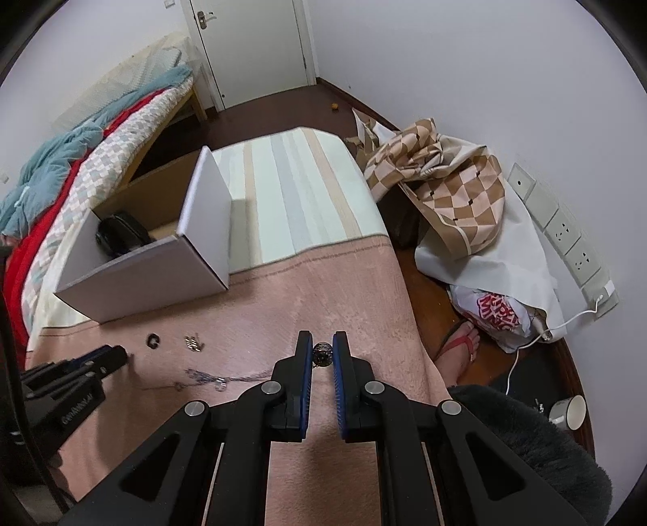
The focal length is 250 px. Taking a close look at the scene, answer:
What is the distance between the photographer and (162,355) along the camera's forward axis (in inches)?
6.58

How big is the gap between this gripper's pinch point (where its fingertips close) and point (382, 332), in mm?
50

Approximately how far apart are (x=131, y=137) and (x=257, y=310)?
3.093 feet

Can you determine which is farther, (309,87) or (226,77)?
(309,87)

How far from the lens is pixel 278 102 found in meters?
1.630

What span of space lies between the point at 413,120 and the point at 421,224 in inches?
23.72

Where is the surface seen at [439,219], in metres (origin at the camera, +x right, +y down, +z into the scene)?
(0.248, -0.116, 0.476)

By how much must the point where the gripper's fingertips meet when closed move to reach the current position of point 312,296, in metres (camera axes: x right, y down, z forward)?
(-0.008, -0.021, 0.052)

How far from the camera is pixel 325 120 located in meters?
1.296

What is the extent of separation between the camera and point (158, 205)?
0.229m

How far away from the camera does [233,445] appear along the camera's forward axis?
4.7 cm

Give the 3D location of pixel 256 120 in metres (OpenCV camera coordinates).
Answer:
(-0.459, -1.076, 1.454)

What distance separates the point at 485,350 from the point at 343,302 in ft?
1.837

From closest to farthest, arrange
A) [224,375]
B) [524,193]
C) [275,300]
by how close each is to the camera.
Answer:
[224,375], [275,300], [524,193]

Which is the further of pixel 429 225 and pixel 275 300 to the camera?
pixel 429 225

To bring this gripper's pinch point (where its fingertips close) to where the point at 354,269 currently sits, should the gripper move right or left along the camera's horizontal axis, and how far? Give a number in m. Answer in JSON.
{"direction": "right", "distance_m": 0.023}

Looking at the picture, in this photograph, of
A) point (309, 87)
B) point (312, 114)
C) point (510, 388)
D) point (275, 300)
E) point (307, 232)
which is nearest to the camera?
point (275, 300)

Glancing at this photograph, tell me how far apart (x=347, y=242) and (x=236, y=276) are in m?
0.096

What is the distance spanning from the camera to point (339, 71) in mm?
1323

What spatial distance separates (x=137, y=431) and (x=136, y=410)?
19 mm

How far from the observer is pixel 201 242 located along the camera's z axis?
15.8 centimetres

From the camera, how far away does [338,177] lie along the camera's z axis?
0.806ft

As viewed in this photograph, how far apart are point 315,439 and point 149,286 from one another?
0.163 meters

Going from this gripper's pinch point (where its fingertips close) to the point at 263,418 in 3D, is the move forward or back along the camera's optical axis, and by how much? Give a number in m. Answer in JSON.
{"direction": "back", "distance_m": 0.069}

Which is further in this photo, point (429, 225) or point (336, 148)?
point (429, 225)

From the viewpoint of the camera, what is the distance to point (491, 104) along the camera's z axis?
17.30 inches

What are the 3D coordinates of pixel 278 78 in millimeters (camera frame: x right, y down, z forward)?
(-387, -1742, 1685)
